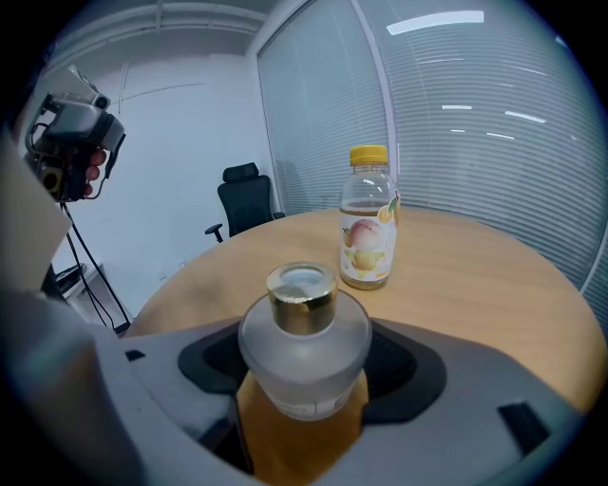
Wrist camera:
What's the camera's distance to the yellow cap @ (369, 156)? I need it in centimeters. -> 12.2 centimeters
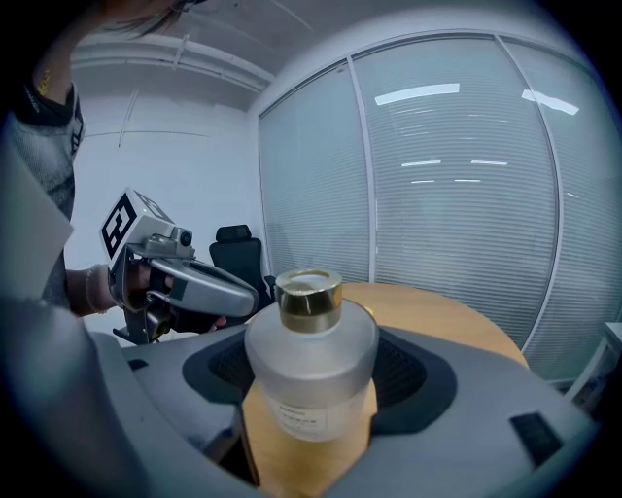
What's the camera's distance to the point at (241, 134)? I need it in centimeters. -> 136.9 centimeters
